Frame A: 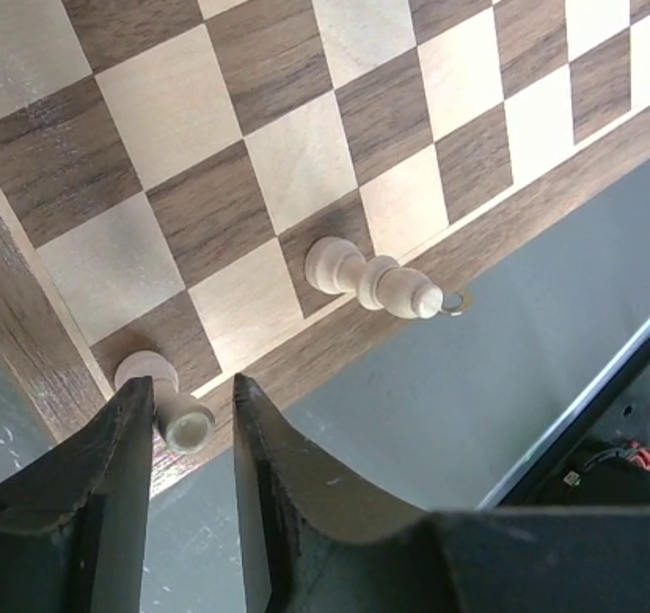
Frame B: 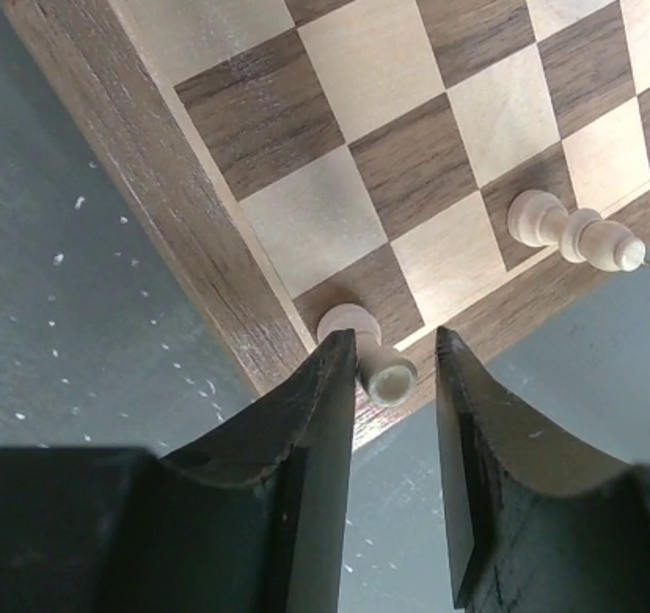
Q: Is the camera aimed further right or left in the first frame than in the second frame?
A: right
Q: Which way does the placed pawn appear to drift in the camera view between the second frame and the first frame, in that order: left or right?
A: left
